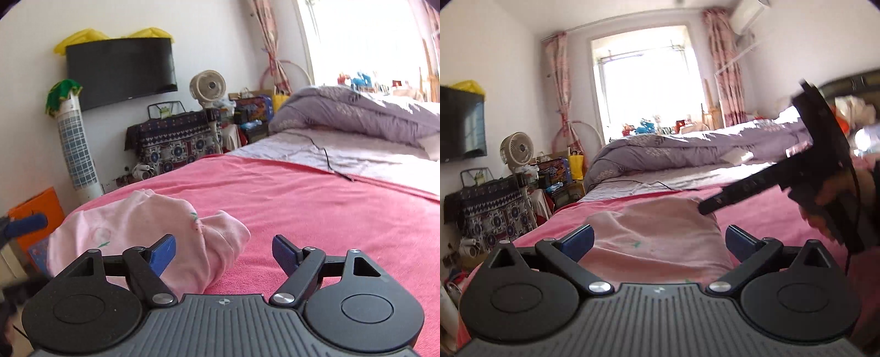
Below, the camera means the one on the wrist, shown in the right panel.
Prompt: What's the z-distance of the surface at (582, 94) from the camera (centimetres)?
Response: 245.5 centimetres

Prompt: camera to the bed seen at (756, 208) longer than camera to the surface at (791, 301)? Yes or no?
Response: Yes

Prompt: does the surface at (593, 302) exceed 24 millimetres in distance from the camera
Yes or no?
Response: Yes

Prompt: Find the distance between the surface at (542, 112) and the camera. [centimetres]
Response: 229.0 centimetres

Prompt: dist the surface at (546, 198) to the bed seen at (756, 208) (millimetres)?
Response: 1778 millimetres

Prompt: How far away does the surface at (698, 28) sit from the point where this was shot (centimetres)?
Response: 235.9 centimetres

